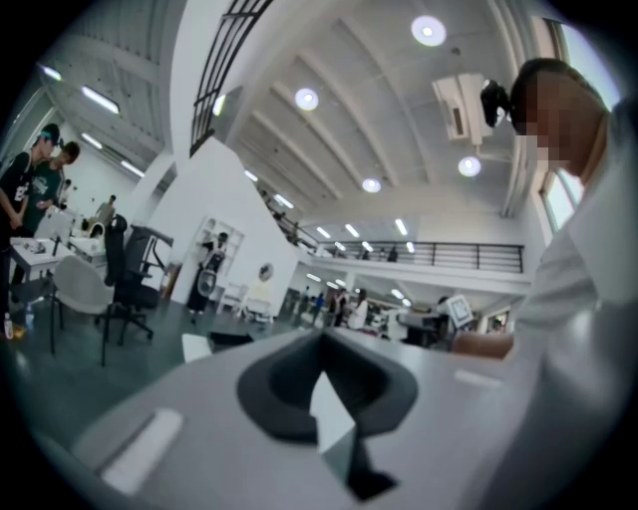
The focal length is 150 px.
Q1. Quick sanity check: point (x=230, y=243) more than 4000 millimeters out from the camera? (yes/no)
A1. No

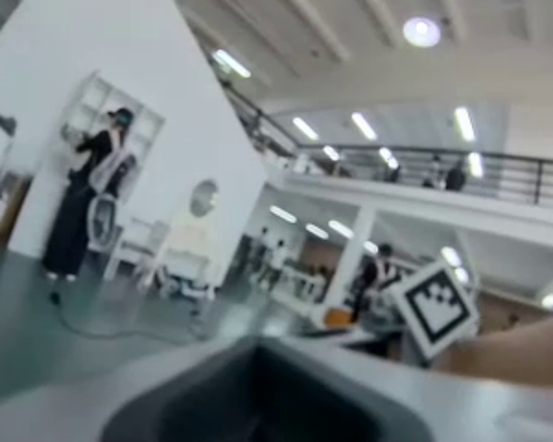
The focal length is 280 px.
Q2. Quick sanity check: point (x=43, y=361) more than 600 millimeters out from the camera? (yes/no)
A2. Yes

